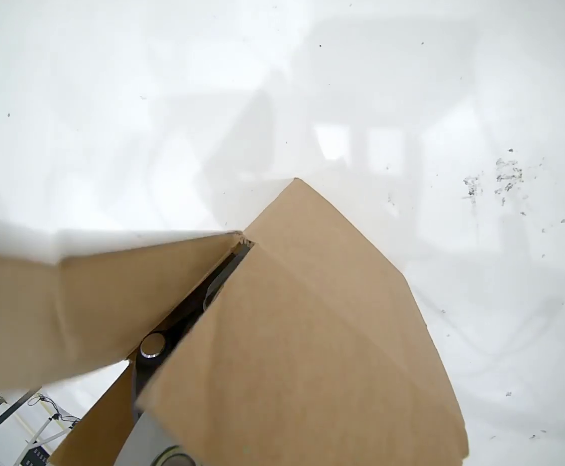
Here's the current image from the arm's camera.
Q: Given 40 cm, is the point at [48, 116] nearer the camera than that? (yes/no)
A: Yes
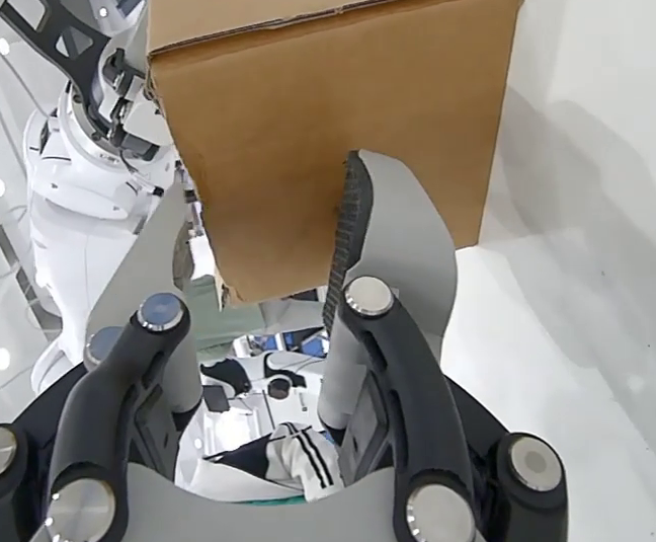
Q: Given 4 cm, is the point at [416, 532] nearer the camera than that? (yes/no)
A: No
